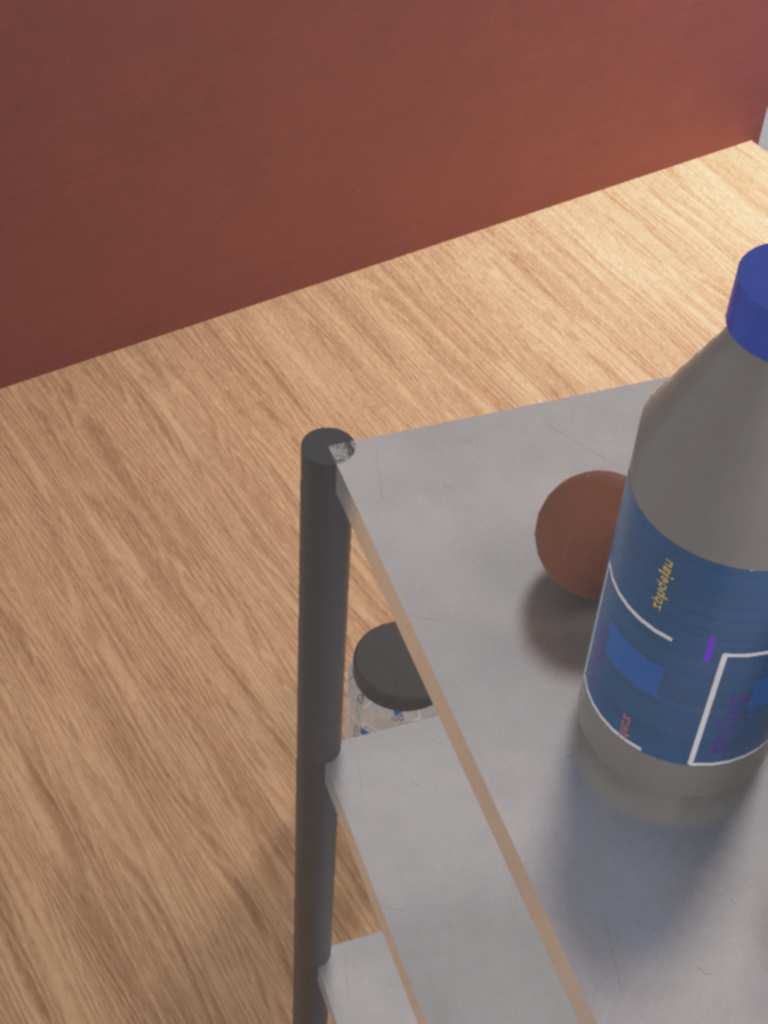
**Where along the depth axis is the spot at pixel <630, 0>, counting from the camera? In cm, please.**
About 144.7 cm

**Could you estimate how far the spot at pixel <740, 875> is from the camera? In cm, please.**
About 42.7 cm

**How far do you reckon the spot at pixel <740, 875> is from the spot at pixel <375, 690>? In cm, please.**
About 58.3 cm

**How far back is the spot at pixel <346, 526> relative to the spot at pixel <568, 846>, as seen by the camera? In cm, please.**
About 12.7 cm

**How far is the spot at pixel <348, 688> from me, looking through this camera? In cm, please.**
About 103.2 cm

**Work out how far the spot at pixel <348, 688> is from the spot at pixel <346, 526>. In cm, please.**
About 48.7 cm

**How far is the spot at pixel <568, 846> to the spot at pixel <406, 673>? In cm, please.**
About 58.1 cm

